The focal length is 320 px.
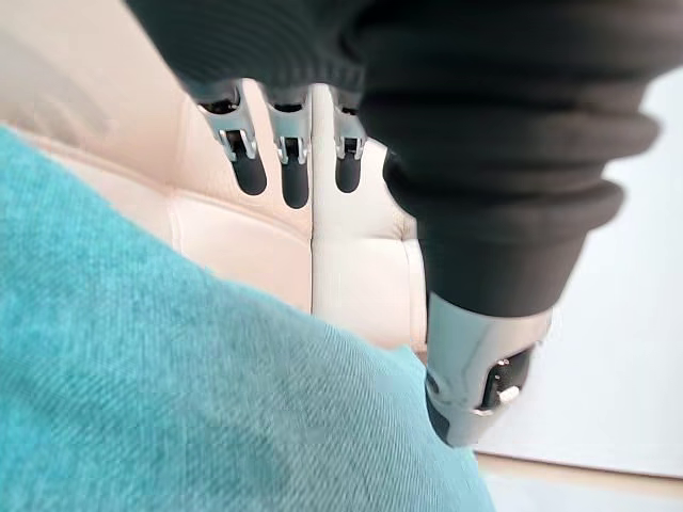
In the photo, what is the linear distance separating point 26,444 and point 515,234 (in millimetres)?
100

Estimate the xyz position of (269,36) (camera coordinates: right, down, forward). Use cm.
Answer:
(-1.5, -4.2, 6.0)

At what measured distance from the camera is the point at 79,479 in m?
0.064

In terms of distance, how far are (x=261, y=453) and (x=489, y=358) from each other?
6.7cm

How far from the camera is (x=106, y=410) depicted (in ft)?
0.247

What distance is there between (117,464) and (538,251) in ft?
0.310

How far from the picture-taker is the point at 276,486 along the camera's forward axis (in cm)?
8.5

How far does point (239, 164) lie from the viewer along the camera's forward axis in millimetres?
163

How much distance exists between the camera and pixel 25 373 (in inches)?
2.79

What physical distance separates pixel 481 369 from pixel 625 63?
5.3 centimetres

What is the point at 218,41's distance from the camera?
0.064m

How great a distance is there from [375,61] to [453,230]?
0.028 m

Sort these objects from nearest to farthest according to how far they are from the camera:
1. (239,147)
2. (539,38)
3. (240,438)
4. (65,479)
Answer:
(539,38) < (65,479) < (240,438) < (239,147)

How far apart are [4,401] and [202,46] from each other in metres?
0.085

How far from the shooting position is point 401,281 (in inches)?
23.32

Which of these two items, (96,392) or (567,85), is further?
(96,392)

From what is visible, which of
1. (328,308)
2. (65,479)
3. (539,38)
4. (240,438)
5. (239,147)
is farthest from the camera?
(328,308)

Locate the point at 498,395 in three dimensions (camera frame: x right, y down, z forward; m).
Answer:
(0.032, 0.028, 0.070)

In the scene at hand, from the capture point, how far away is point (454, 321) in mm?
63

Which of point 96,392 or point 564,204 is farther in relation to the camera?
point 96,392

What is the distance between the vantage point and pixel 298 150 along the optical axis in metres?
0.167

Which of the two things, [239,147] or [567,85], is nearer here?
[567,85]

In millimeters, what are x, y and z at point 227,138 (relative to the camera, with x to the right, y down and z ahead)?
(-53, -56, 142)
